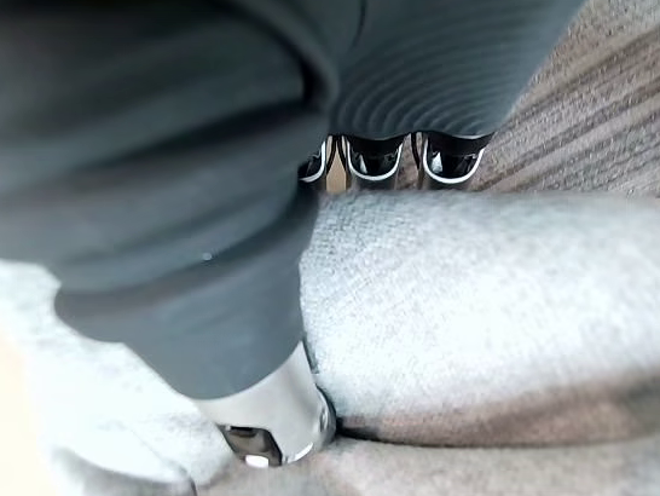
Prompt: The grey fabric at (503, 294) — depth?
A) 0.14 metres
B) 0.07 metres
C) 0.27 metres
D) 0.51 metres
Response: B

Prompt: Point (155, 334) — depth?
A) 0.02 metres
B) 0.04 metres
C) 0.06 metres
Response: C

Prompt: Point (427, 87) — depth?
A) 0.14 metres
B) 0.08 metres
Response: B

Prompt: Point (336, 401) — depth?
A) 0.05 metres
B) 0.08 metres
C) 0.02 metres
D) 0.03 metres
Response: B

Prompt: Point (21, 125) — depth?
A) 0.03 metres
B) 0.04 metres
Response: B

